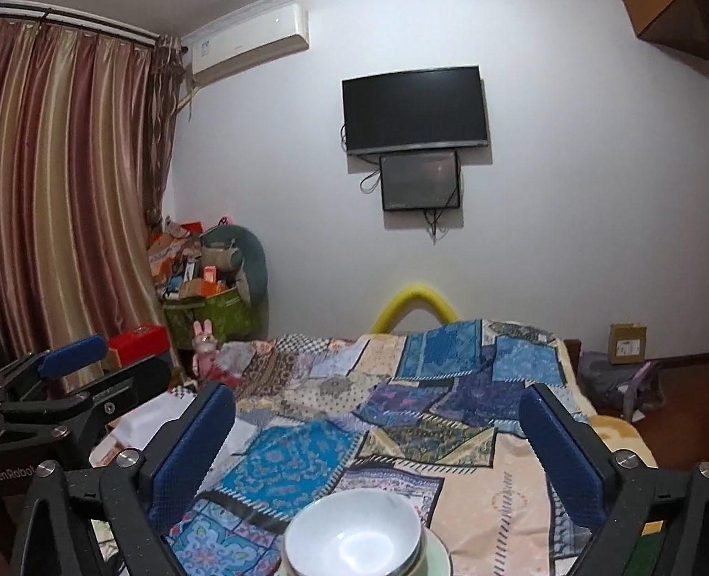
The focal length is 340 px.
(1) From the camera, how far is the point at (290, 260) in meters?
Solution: 2.02
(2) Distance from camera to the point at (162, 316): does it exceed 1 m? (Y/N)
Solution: Y.
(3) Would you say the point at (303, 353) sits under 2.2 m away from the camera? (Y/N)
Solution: Y.
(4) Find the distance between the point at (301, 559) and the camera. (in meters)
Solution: 0.27
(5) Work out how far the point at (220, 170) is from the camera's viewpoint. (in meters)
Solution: 2.04
